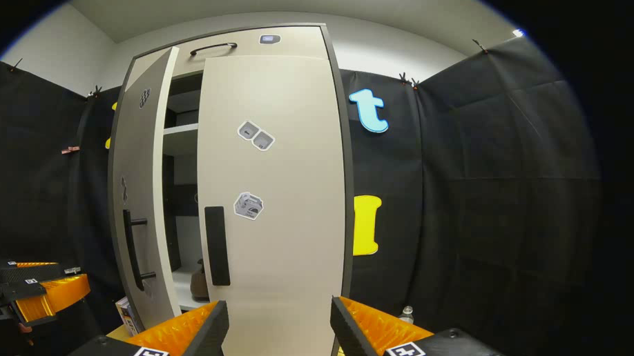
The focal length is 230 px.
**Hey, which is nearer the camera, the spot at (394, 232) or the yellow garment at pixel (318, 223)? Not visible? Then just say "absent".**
absent

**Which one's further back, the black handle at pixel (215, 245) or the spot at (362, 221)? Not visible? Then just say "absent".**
the spot at (362, 221)

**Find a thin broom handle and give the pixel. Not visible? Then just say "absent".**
absent

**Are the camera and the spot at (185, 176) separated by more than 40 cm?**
yes

